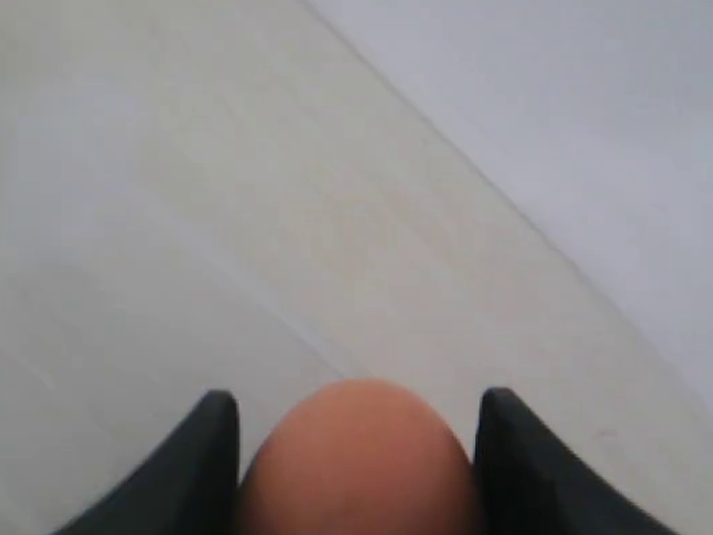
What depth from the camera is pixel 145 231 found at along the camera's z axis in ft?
0.751

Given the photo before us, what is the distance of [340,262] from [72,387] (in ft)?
0.357

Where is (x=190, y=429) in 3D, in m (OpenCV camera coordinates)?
(-0.025, 0.024, 0.101)

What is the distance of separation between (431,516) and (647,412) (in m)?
0.210

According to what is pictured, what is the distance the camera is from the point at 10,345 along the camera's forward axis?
7.17 inches

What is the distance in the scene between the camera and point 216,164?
266 millimetres

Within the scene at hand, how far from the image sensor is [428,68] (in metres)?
0.324

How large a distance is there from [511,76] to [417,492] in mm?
238

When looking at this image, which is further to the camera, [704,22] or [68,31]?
[68,31]

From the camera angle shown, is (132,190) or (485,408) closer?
(485,408)

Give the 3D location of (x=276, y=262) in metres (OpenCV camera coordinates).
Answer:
(-0.029, -0.002, 0.244)

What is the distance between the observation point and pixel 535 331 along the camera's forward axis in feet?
0.910

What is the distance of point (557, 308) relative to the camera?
0.292 m

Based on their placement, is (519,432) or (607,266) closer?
(519,432)

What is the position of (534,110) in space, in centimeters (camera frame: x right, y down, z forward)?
(7.8, -6.9, 29.5)

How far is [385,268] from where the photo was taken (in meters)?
0.266

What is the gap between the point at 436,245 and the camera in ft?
0.943

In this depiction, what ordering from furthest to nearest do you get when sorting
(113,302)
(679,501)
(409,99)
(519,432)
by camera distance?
(409,99) → (679,501) → (113,302) → (519,432)

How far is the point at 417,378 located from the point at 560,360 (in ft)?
0.235

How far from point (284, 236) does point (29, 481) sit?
4.84 inches

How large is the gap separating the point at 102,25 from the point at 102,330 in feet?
0.548

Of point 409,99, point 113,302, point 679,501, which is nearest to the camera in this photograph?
point 113,302

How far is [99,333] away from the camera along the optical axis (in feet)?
0.643
